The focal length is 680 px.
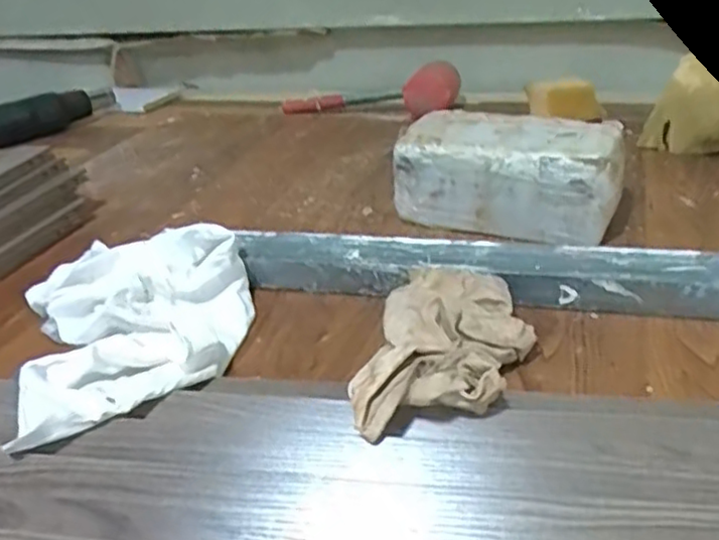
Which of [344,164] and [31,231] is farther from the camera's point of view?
[344,164]

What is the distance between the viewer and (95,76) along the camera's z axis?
58.34 inches

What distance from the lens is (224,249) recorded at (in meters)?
0.632

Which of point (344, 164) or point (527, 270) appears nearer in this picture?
point (527, 270)

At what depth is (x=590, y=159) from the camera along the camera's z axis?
25.75 inches

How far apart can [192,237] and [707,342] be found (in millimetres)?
460

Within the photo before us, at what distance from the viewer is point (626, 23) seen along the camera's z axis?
114.1 centimetres

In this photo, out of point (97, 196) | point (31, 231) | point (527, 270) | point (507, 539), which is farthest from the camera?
point (97, 196)

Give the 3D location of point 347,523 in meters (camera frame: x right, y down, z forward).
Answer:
(-0.007, 0.151, 0.402)

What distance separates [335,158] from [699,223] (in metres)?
0.491

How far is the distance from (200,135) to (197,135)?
0.011 m

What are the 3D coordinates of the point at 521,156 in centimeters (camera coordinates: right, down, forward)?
(16.4, -11.5, 68.4)

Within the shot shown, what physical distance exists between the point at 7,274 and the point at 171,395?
0.375 meters

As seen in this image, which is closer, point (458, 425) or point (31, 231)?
point (458, 425)

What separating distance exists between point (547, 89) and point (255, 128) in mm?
469

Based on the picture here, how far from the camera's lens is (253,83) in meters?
1.361

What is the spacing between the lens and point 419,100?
42.82 inches

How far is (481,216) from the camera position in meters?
0.735

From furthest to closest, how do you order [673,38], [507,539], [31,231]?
[673,38], [31,231], [507,539]

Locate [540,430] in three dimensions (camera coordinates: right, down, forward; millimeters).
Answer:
(116, 103, 433)

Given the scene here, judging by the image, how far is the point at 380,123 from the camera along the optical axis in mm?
1147

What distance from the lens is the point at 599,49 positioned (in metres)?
1.201

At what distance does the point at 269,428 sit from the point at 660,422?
256 mm
